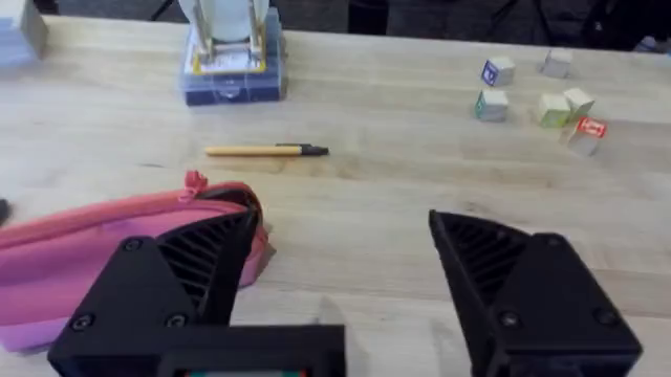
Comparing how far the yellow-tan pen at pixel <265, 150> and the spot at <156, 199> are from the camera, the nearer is the spot at <156, 199>.
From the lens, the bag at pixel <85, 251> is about 11.4 in away.
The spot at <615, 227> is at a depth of 16.1 in.
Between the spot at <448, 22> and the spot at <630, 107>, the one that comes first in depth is the spot at <630, 107>.
